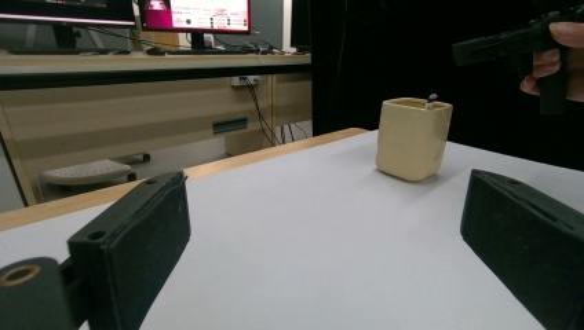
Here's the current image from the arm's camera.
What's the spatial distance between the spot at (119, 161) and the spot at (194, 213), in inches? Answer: Approximately 78 in.
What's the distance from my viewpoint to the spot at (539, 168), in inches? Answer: Approximately 19 in.
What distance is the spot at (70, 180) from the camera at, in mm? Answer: Approximately 1598 mm.
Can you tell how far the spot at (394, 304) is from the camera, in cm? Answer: Approximately 23 cm.
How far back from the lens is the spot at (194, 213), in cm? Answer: Approximately 35 cm.
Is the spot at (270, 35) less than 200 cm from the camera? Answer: Nope.
